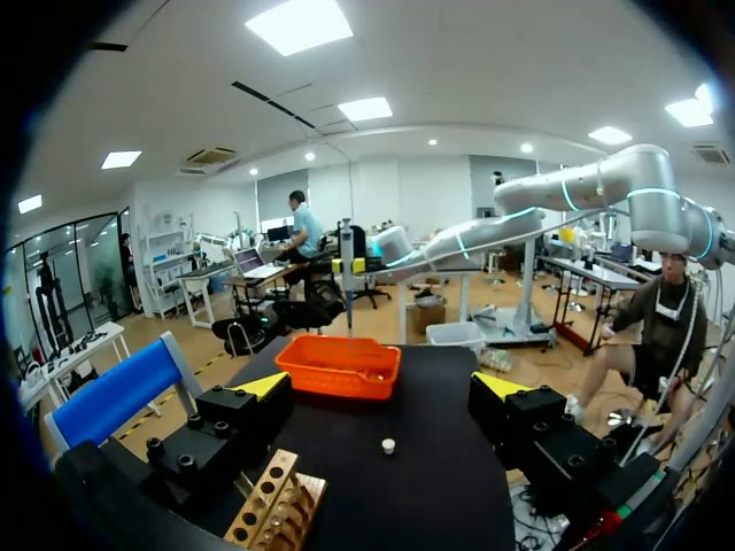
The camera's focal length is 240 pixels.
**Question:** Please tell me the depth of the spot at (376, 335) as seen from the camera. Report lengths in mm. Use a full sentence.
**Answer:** The estimated depth of the spot at (376, 335) from the camera is 2462mm.

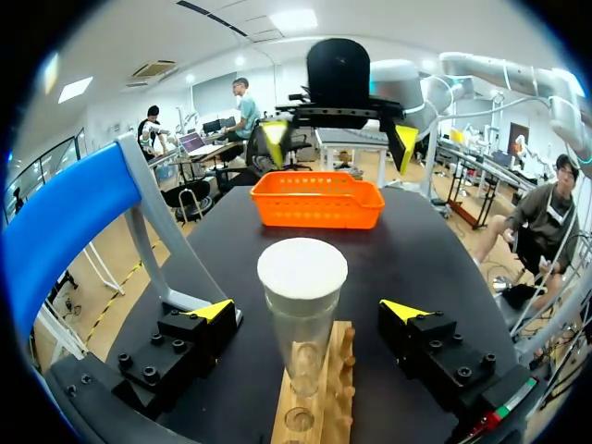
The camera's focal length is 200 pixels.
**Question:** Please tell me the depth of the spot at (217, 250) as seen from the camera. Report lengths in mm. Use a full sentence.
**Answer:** The estimated depth of the spot at (217, 250) from the camera is 393mm.

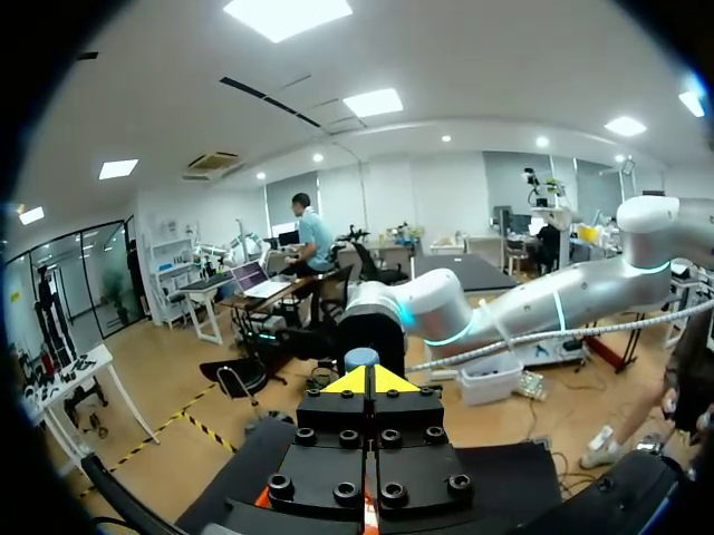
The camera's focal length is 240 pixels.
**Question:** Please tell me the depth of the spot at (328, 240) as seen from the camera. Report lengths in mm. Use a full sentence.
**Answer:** The estimated depth of the spot at (328, 240) from the camera is 2239mm.

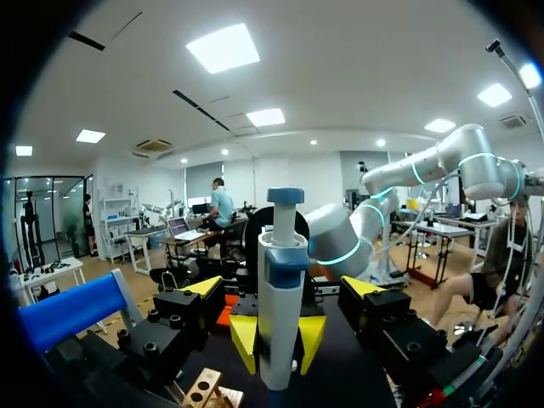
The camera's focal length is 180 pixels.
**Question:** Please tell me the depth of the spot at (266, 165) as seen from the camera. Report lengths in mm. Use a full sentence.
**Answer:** The estimated depth of the spot at (266, 165) from the camera is 5173mm.

